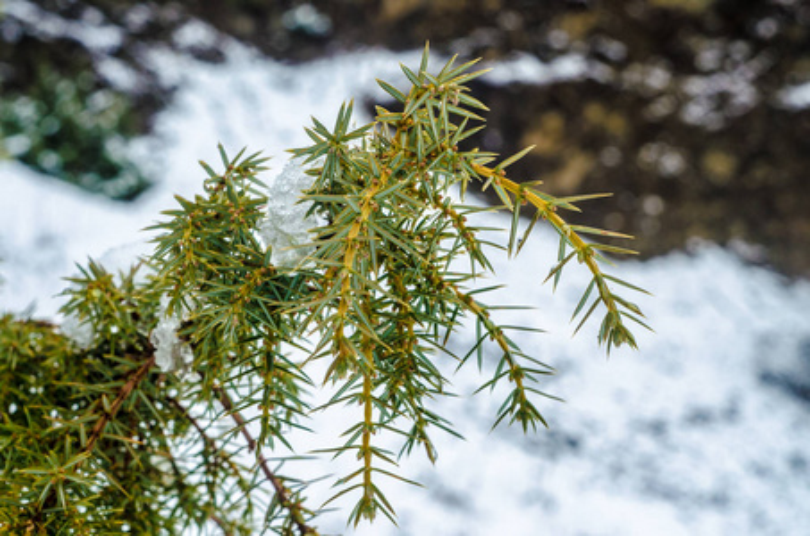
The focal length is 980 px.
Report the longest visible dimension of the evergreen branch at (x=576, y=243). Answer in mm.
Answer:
62
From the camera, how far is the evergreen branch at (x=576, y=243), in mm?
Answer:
246
